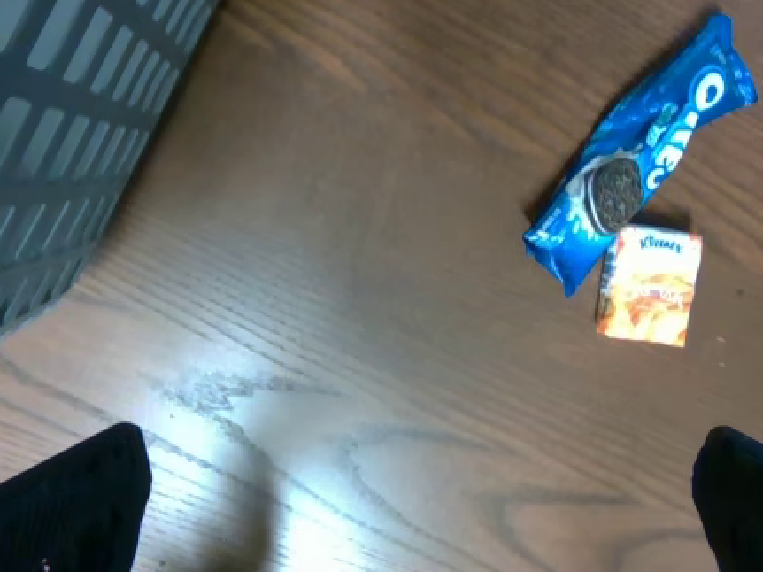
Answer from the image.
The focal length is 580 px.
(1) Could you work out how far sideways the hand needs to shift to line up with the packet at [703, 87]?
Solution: 0.169 m to the right.
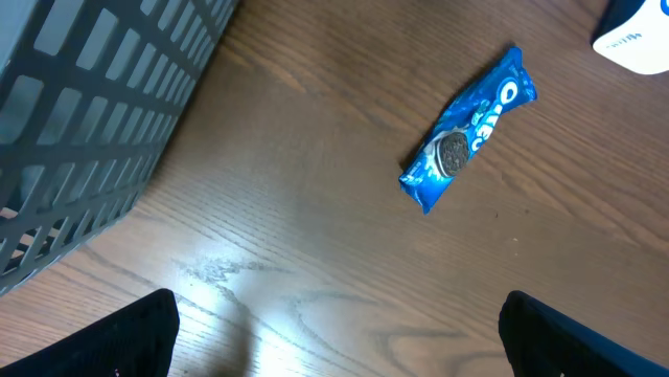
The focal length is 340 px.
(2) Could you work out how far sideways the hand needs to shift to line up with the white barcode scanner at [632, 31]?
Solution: 0.306 m to the right.
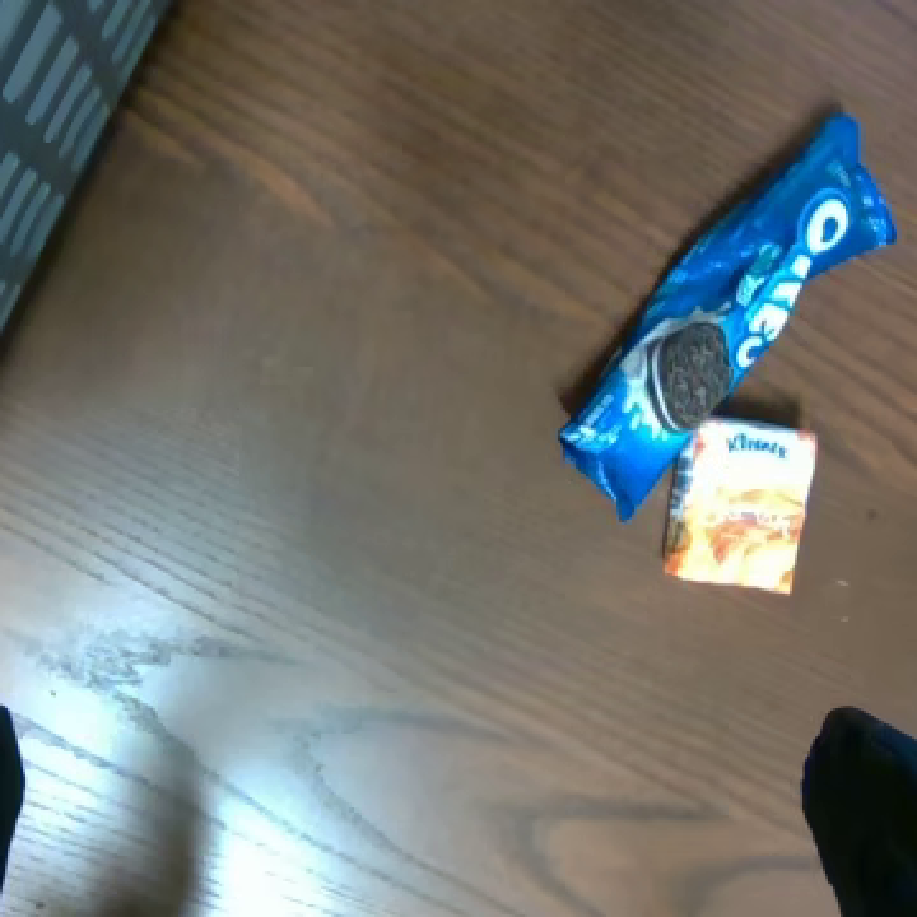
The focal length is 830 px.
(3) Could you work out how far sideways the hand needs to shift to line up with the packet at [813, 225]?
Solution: 0.167 m to the right.
